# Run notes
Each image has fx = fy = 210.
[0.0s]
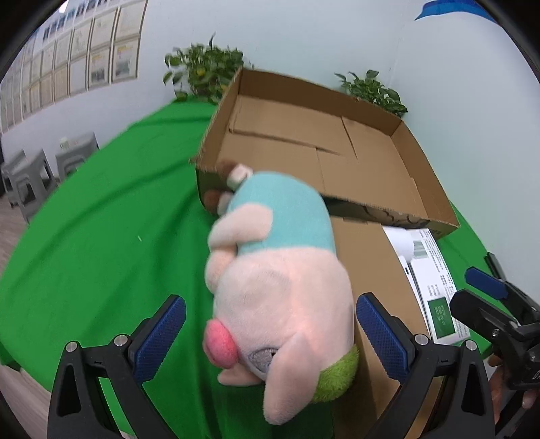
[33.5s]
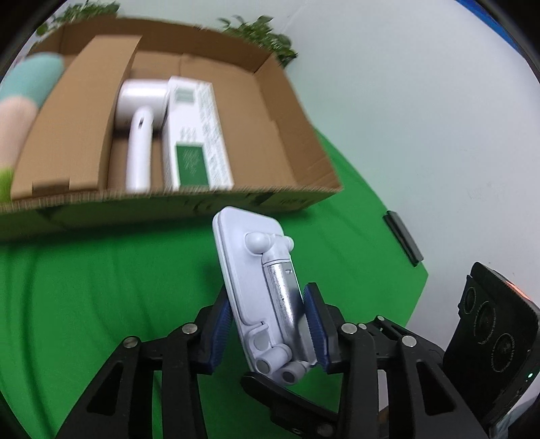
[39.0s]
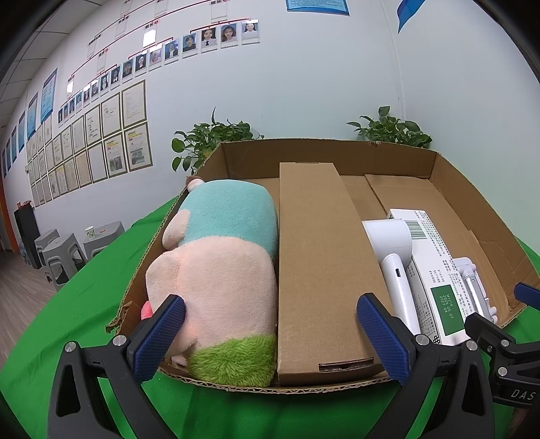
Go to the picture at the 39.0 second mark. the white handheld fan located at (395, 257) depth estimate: 6 inches
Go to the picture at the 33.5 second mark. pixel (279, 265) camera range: 4 inches
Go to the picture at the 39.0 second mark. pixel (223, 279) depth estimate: 5 inches
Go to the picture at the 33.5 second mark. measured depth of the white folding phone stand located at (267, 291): 4 inches
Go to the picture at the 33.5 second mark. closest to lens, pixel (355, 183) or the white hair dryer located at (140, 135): the white hair dryer located at (140, 135)
